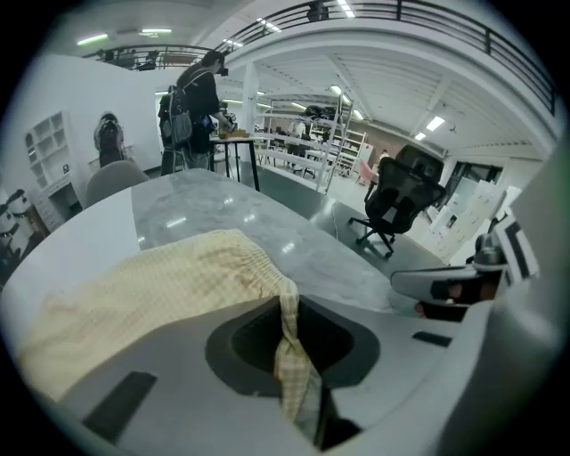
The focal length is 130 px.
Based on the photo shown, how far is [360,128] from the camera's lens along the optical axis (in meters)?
4.608

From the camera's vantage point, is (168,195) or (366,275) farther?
(168,195)

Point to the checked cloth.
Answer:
(159, 285)

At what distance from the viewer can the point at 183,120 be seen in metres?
0.623

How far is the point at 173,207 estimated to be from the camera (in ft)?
0.705

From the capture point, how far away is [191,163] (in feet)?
2.853

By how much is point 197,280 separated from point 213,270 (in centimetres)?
1.9

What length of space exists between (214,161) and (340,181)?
3515 mm

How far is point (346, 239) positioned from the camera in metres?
1.426

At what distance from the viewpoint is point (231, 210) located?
237mm

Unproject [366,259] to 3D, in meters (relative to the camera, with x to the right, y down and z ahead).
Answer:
(0.783, 0.302, 1.229)

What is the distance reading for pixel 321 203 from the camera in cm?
199.7

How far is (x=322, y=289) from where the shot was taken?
15.3 cm

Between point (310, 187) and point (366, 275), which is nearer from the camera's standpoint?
point (366, 275)

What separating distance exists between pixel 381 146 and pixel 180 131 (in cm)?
666.5

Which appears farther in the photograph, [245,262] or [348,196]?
[348,196]

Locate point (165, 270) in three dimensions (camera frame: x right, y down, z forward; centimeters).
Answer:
(-12.6, 4.2, 10.7)

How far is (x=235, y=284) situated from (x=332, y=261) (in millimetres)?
136
